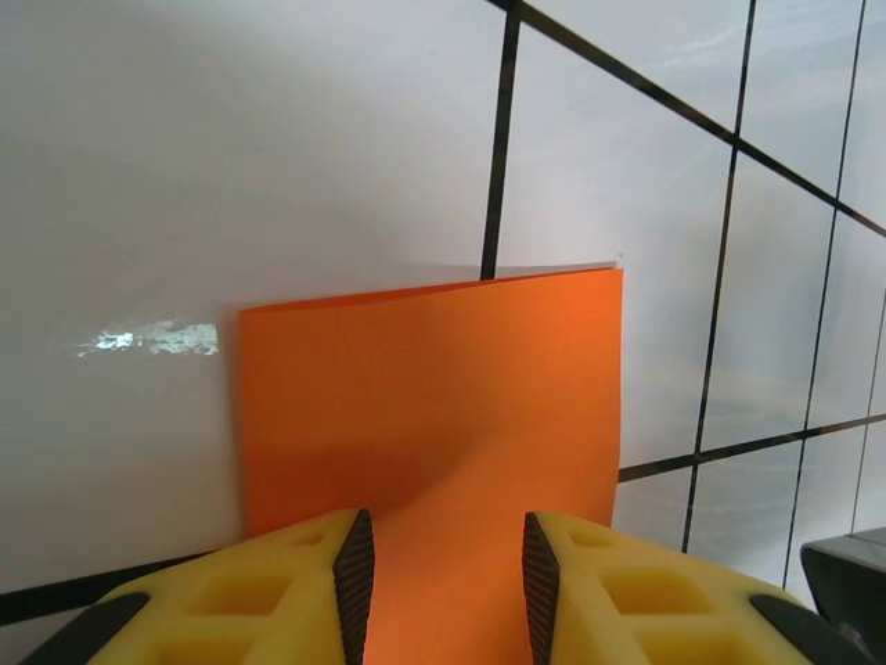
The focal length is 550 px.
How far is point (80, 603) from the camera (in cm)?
7.0
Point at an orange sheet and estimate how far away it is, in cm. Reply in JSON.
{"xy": [450, 409], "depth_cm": 10.4}
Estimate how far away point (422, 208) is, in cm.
9.7
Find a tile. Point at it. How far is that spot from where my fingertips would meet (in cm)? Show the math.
Where the fingertips would meet: at (448, 535), depth ≈ 9.4 cm
Tile: at (780, 227), depth ≈ 19.7 cm
Forward = object depth - fingertip depth = 19.7 - 9.4 = 10.3 cm
Right of the fingertips ≈ 12.2 cm
Down from the fingertips ≈ -7.3 cm
Distance = sqrt(forward^2 + right^2 + down^2) = sqrt(10.3^2 + 12.2^2 + (-7.3)^2) = 17.6 cm
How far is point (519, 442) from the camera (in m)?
0.118
